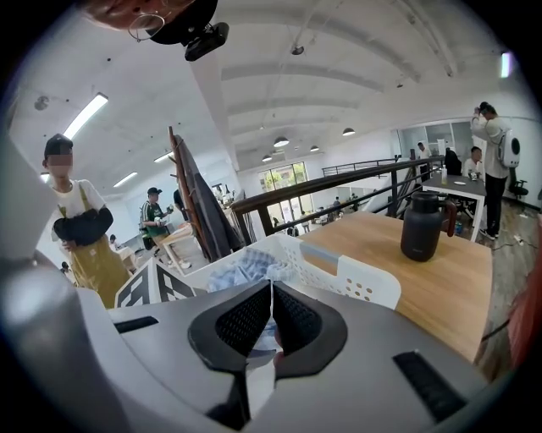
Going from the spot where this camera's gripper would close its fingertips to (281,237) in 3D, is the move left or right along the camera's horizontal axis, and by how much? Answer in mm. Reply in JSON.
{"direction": "right", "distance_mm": 27}

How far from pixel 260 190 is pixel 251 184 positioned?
0.549 meters

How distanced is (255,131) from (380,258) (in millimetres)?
5525

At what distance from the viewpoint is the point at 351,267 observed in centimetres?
14.7

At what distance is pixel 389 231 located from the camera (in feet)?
1.579

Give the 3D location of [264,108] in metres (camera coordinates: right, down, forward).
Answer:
(-0.254, -3.424, 3.299)

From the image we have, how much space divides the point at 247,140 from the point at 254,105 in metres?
2.076

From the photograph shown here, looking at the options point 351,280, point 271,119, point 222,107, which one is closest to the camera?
point 351,280

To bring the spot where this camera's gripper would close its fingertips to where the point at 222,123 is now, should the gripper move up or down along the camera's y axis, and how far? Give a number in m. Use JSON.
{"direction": "up", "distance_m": 1.479}

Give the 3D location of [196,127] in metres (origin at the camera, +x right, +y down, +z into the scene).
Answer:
(-2.469, -2.944, 3.293)

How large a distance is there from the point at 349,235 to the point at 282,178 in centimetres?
625.6

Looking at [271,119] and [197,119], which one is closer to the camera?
[197,119]

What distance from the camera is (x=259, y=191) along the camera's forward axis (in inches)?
247.79

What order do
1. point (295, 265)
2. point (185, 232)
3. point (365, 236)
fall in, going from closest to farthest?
point (295, 265)
point (365, 236)
point (185, 232)

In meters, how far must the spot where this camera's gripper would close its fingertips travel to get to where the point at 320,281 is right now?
0.147

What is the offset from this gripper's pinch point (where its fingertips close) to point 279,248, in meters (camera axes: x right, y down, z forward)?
(0.022, 0.019, 0.185)

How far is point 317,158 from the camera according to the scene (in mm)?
6809

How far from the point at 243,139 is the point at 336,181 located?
5283 millimetres

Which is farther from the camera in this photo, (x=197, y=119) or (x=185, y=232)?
(x=197, y=119)

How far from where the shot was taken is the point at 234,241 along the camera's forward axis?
1123 millimetres

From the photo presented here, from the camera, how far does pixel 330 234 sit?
643 millimetres

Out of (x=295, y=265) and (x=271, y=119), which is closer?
(x=295, y=265)

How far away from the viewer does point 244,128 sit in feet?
13.261

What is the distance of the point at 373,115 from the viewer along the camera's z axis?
3603 mm

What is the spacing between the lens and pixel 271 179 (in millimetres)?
6345

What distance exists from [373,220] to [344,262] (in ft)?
2.233

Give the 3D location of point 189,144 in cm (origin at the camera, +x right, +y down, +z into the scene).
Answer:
(-320.8, -282.3, 400.8)
